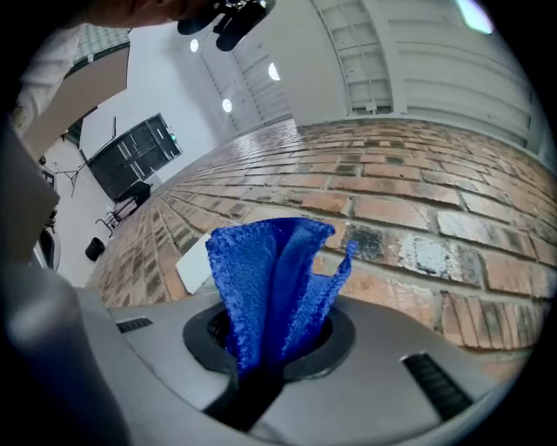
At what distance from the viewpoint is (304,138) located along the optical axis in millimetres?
551

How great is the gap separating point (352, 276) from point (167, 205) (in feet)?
2.998

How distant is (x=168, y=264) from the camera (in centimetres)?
23.0

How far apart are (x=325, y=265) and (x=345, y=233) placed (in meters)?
0.049

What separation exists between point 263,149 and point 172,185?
51.91 inches

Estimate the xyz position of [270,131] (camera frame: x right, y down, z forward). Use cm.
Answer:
(-10.0, -94.8, 125.0)

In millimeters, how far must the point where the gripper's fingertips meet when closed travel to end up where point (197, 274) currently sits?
141

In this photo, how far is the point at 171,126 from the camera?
273.7cm

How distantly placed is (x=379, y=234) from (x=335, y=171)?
17.9 cm

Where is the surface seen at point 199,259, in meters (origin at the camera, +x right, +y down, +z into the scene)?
(-0.134, 0.065, 0.197)

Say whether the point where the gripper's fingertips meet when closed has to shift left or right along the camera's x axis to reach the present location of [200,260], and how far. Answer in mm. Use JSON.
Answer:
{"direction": "left", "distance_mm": 123}

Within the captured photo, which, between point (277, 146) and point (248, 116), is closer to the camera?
point (277, 146)

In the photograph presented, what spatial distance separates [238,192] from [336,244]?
0.300 m

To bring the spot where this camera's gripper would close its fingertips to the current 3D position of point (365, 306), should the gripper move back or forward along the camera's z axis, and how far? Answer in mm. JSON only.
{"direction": "back", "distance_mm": 42}

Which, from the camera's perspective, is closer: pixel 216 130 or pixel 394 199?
pixel 394 199

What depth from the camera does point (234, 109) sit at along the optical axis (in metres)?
3.526

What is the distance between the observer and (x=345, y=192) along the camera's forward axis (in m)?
0.204

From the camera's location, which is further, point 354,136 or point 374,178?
point 354,136

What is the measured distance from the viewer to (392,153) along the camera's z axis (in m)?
0.243

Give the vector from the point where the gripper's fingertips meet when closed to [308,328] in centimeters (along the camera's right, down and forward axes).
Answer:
(2.3, 0.9, -4.5)

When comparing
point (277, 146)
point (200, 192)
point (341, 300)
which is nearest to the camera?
point (341, 300)

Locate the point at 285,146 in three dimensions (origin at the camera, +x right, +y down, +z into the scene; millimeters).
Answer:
(28, -328, 539)

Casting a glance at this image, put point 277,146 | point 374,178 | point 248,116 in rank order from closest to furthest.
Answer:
1. point 374,178
2. point 277,146
3. point 248,116

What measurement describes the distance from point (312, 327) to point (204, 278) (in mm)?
168

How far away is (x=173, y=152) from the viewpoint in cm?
300.8

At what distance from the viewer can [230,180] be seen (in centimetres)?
46.0

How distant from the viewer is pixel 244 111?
346.6 centimetres
